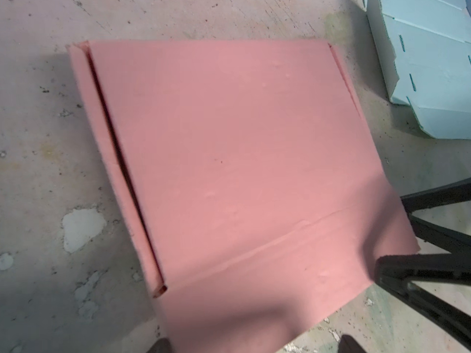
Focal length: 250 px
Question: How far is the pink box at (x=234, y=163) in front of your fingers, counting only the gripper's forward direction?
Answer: It's 2.1 in.

